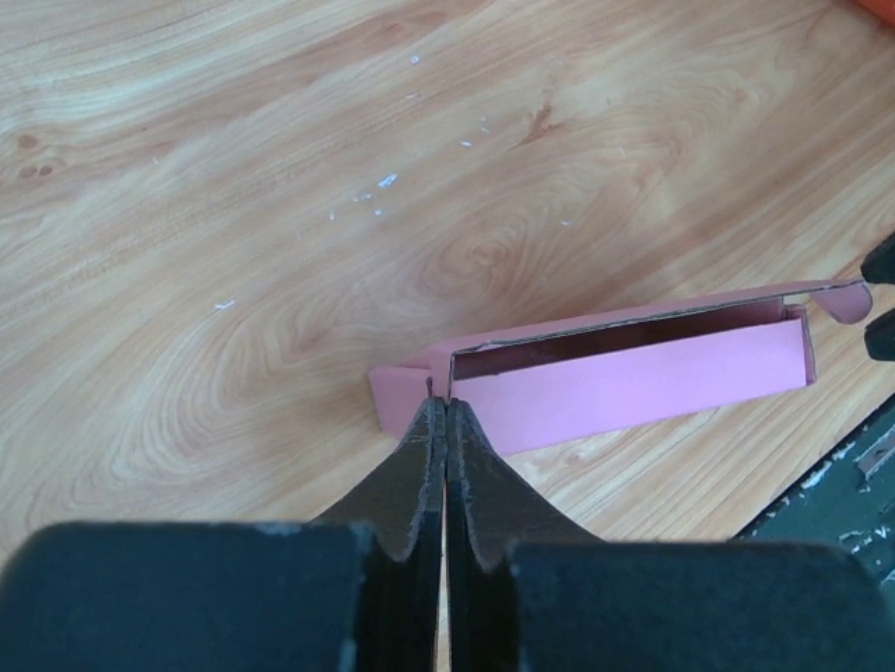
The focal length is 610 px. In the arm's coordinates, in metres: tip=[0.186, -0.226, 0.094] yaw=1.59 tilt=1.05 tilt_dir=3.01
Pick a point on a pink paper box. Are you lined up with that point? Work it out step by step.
Pink paper box: at (582, 377)
Where the gripper would land if it went straight down: (391, 416)
Offset right in the image: about 0.040 m
Offset up in the image: about 0.010 m
Image right, in the arm's axes = (cos(yaw), sin(yaw)) = (cos(1.59), sin(1.59)) = (-0.019, 1.000)
Image up, in the arm's axes = (-sin(yaw), cos(yaw)) = (-1.000, -0.019)
Move = offset right * image right + offset up * image up = 0.040 * (-0.019, 1.000) + 0.010 * (-1.000, -0.019) = (-0.011, 0.040) m
New position = tip + move = (0.186, -0.226) + (-0.011, 0.040) = (0.175, -0.186) m
Distance to move = sqrt((-0.011)^2 + 0.040^2) = 0.041 m
Lined up (within 0.02 m)? 0.041 >= 0.02, so no
